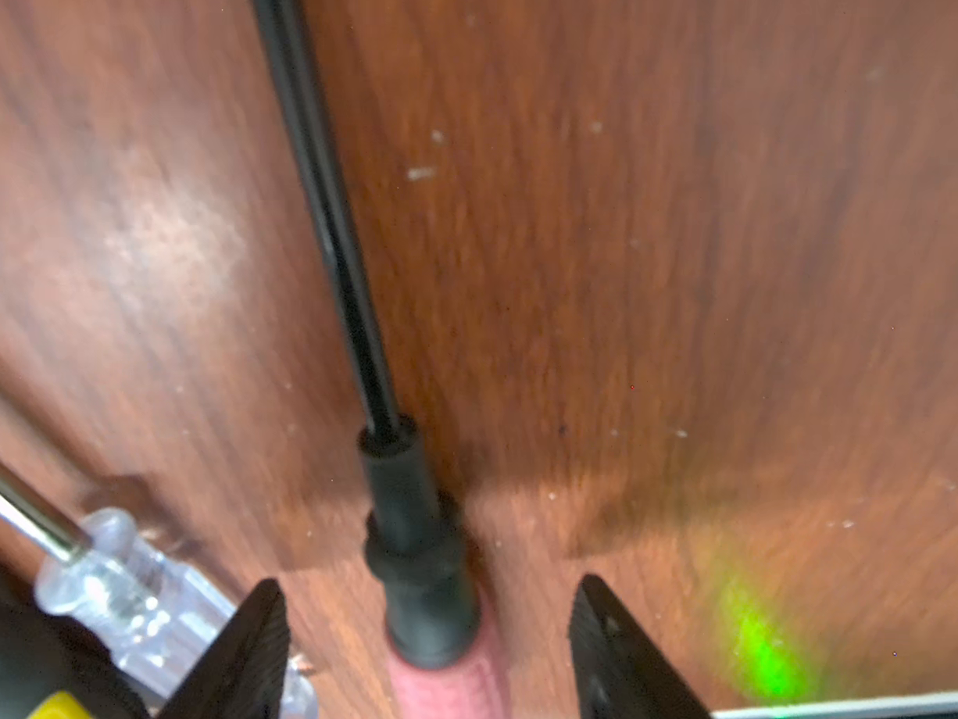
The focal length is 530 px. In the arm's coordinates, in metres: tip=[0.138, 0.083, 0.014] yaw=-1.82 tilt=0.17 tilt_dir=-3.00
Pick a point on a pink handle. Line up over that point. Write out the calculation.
Pink handle: at (453, 702)
Spot straight below the gripper: (445, 614)
Offset right in the picture ≈ 0.001 m
Offset up in the picture ≈ -0.010 m
Picture right, in the arm's axes = (cos(yaw), sin(yaw)) = (cos(-1.82), sin(-1.82)) = (-0.247, -0.969)
Picture up, in the arm's axes = (-sin(yaw), cos(yaw)) = (0.969, -0.247)
Move = offset right · picture right + offset up · picture up = 0.001 · (-0.247, -0.969) + (-0.010) · (0.969, -0.247) = (-0.010, 0.002) m
Goal = tip + move = (0.138, 0.083) + (-0.010, 0.002) = (0.128, 0.085) m
Length of the move = √((-0.010)² + 0.002²) = 0.010 m
Already lined up (within 0.02 m)? 0.010 < 0.02, so yes
